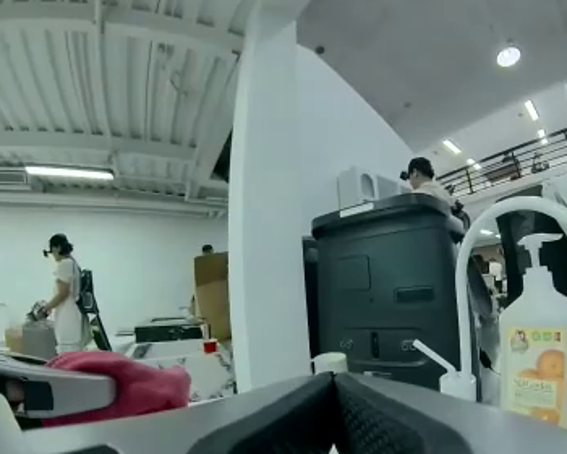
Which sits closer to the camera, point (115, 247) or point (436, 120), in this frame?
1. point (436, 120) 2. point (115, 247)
2.
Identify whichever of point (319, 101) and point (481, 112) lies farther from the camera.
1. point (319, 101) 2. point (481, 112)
2.
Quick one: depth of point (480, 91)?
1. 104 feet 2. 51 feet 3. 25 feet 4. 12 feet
4.
